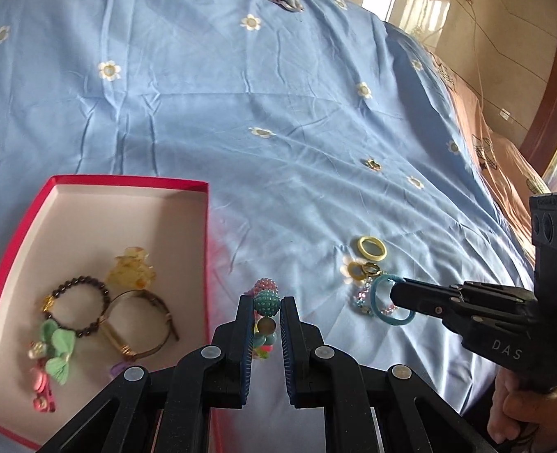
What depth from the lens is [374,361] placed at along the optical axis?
0.188m

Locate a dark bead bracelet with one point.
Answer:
(76,305)

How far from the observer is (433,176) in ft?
1.905

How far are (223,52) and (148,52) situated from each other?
159mm

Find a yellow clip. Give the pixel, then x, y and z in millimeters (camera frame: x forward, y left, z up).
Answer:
(131, 274), at (183, 123, -39)

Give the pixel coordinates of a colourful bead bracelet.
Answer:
(265, 303)

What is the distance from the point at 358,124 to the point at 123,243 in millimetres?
557

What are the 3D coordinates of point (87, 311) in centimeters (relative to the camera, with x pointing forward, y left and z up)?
(16.2, 16.3, -7.1)

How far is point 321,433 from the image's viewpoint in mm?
140

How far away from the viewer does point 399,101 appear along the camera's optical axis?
2.087 feet

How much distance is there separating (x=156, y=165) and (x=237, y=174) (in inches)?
4.86

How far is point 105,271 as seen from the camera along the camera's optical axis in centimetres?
19.4

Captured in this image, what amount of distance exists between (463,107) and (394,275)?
0.986m

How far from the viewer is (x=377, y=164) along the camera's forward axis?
0.483 metres

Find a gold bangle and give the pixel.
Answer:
[141, 327]

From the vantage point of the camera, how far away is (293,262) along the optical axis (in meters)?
0.263

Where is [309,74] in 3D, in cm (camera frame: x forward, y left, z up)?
(52.0, -7.7, 36.1)

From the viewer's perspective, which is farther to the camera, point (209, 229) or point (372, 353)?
point (209, 229)

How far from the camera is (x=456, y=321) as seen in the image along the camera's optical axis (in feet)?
0.383

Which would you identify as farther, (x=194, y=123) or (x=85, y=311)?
(x=194, y=123)

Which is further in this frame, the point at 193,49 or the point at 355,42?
the point at 355,42

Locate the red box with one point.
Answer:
[201,257]
